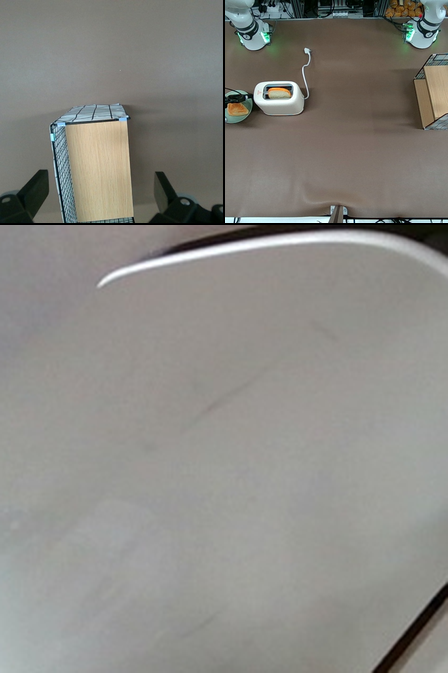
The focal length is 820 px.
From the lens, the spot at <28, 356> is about twenty-eight centimetres away.
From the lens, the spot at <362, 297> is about twenty centimetres away.
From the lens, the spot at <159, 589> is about sixteen centimetres away.
